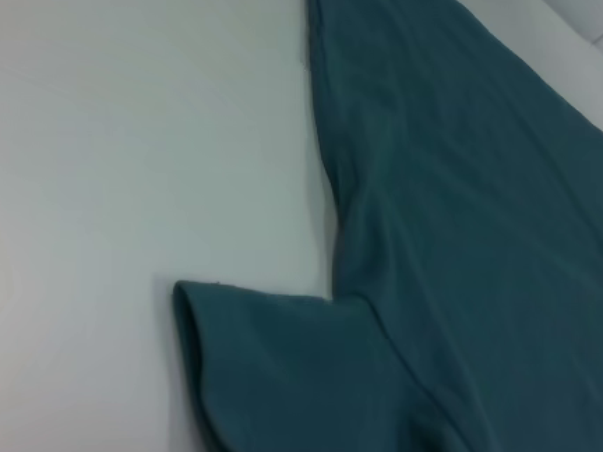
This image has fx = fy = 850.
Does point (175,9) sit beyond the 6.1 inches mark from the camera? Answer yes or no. yes
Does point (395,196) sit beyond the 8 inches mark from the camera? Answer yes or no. yes
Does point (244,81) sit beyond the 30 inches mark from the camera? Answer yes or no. no
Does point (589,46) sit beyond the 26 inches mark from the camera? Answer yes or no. yes
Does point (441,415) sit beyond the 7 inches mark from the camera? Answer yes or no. yes
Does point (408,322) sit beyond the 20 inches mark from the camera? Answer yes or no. no
